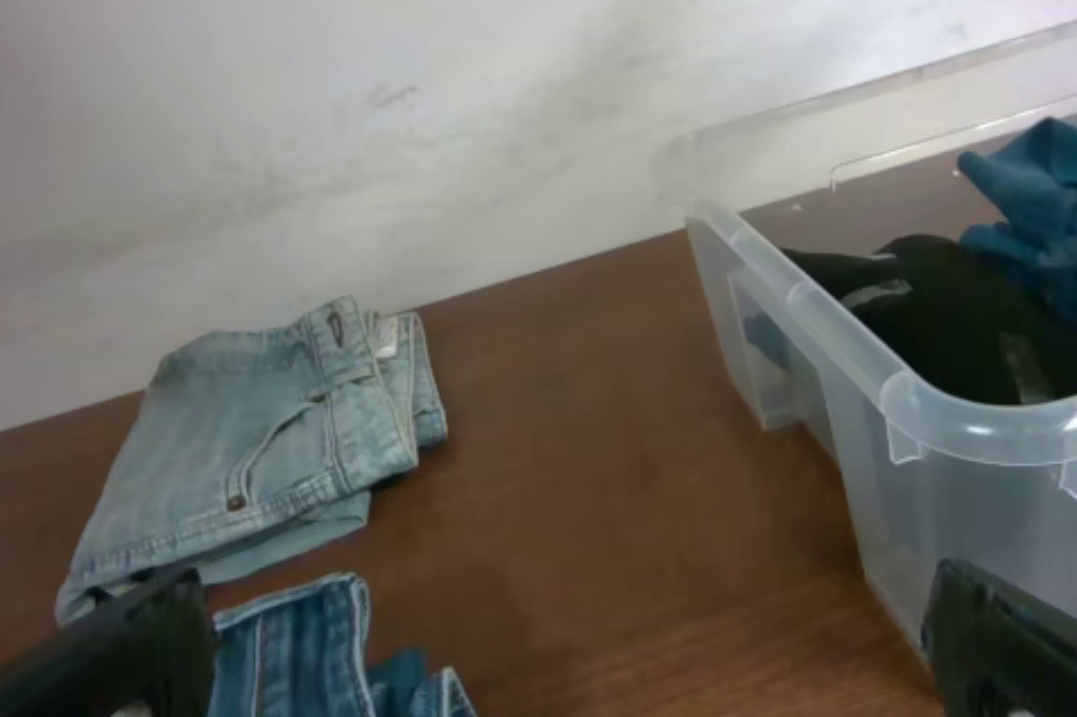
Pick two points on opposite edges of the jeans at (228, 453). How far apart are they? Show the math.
Physical span ≈ 19.6 cm
Endpoints: (105, 487), (437, 398)
Span in the image = √((437 − 105)² + (487 − 398)²) = 344 px
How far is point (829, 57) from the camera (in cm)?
58.9
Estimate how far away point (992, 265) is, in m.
0.348
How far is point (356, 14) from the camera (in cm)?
53.0
